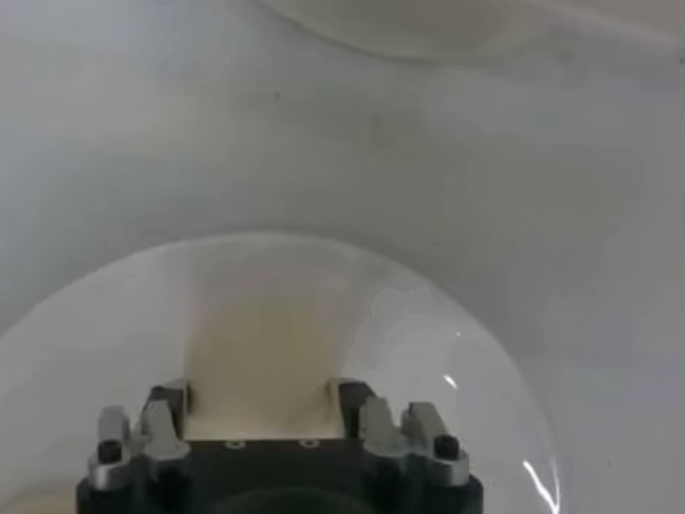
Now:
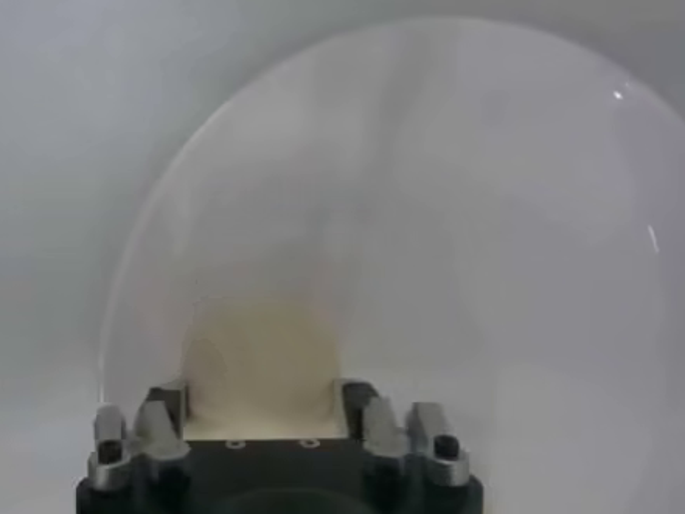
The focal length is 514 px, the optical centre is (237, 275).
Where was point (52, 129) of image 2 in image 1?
out of view
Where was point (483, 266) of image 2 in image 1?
hidden
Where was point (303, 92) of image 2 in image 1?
[136, 279]
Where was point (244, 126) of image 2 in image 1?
[70, 306]
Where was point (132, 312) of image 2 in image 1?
out of view
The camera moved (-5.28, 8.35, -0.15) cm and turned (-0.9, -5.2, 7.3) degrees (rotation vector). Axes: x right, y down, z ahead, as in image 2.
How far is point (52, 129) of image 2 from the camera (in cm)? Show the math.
Match in image 1: out of view, so can't triangulate
Estimated depth ~ 23.3 cm
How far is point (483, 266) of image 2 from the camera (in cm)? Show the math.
Match in image 1: hidden, so can't triangulate
Estimated depth ~ 24.8 cm
